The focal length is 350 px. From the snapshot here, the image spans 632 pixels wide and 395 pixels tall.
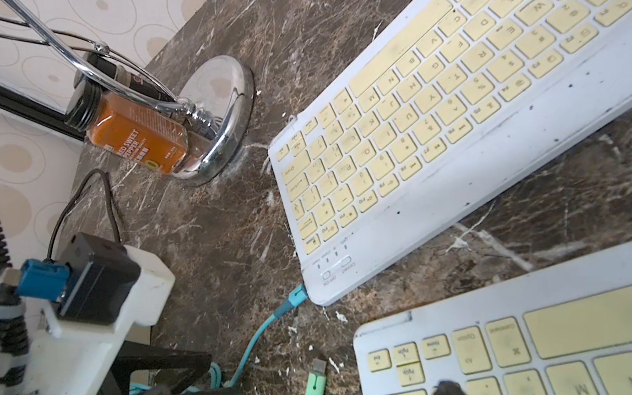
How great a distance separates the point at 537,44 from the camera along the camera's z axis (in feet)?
0.630

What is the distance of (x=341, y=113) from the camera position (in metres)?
0.271

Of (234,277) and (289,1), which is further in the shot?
(289,1)

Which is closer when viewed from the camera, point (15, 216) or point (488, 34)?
point (488, 34)

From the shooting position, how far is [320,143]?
0.898 feet

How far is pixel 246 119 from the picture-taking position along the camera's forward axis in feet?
1.165

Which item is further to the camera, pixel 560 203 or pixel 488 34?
pixel 488 34

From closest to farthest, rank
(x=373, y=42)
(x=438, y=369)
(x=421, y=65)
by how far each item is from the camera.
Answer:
(x=438, y=369), (x=421, y=65), (x=373, y=42)

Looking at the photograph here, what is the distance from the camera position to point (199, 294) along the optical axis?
324mm

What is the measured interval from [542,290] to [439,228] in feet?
0.178

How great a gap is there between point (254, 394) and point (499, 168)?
8.35 inches

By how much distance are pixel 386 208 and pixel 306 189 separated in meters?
0.074

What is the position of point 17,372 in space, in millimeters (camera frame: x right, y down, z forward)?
(-132, 72, 146)

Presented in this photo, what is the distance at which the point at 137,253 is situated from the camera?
0.597ft

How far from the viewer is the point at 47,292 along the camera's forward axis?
0.483 ft

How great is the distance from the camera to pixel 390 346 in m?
0.194

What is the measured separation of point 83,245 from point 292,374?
0.494 feet

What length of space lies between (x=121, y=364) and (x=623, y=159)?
0.285 m

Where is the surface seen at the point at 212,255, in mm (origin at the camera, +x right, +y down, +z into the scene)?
(-99, 52, 329)

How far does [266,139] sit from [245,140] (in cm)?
3.3

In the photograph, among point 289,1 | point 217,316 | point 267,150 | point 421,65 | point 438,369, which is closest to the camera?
point 438,369

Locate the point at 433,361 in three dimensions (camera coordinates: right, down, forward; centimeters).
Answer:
(5.9, 7.8, 17.8)

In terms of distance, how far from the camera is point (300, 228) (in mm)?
262
